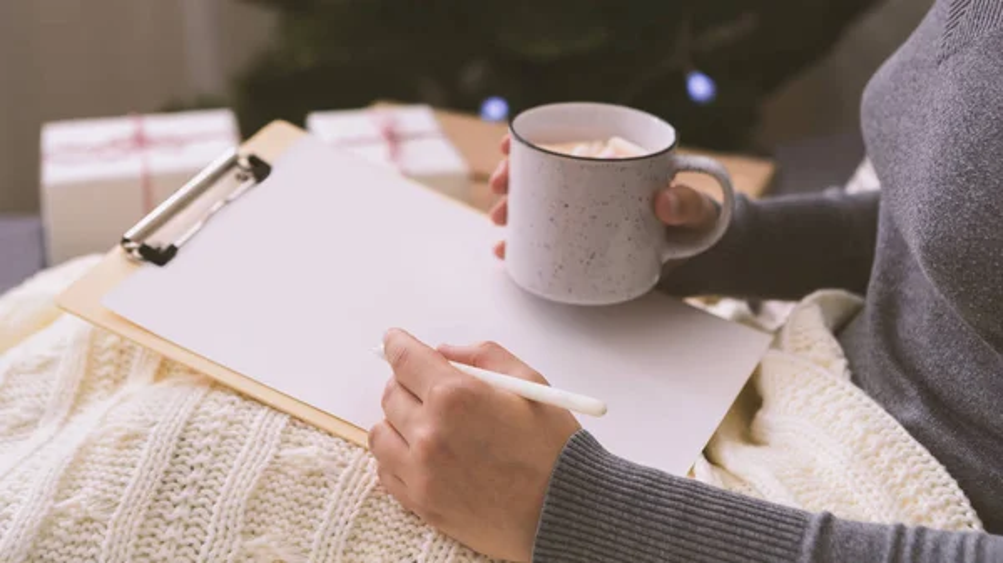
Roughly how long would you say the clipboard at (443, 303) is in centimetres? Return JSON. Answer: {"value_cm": 32.7}
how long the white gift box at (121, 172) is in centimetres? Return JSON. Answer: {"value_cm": 15.9}
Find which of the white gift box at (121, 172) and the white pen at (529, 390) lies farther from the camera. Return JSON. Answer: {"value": "white gift box"}
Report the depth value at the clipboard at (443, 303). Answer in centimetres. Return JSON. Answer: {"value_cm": 75.8}
